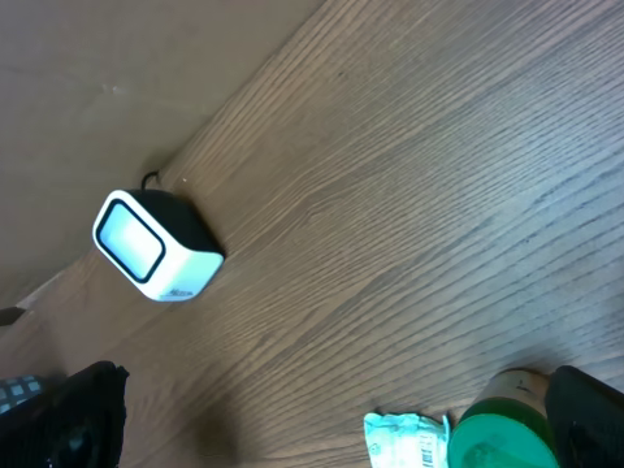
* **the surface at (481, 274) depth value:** 31.7 cm
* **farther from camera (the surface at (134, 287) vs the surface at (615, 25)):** The surface at (134, 287)
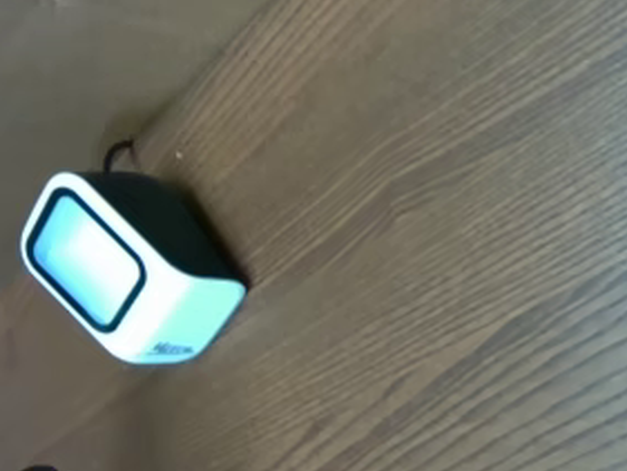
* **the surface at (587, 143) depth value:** 33.1 cm
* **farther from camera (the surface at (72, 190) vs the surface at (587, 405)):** The surface at (72, 190)
